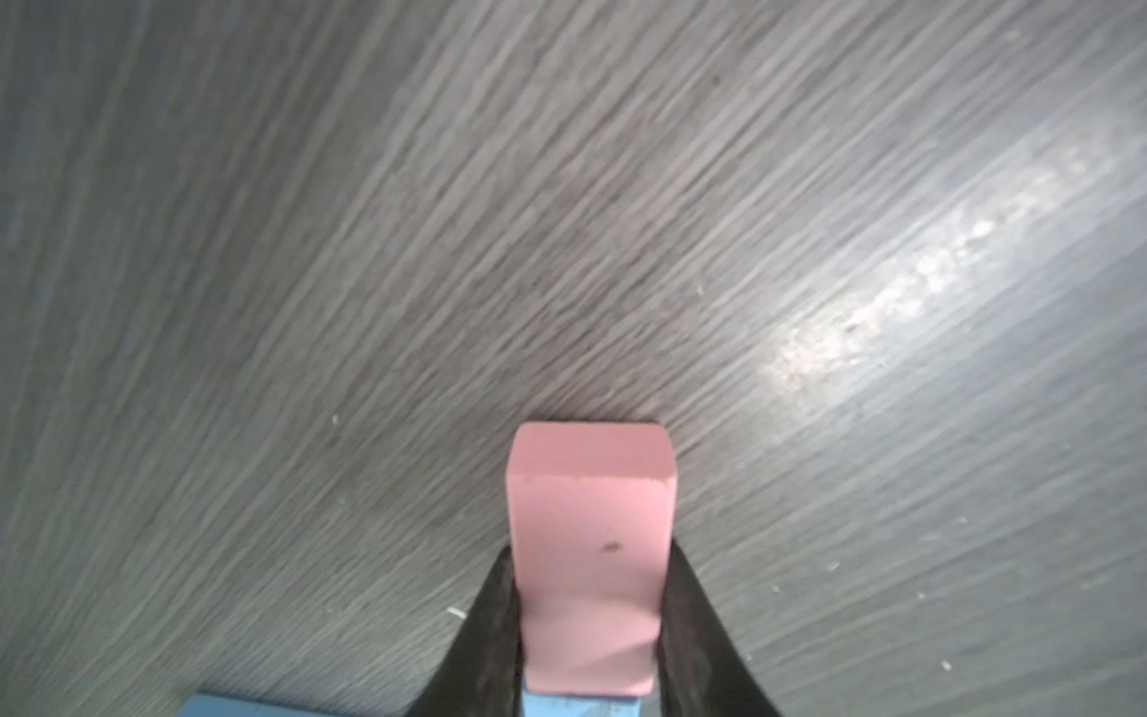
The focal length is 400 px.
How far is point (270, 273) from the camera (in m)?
0.07
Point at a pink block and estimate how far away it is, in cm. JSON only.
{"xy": [591, 476], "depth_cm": 6.8}
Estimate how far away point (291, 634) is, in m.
0.12
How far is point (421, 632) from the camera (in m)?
0.11
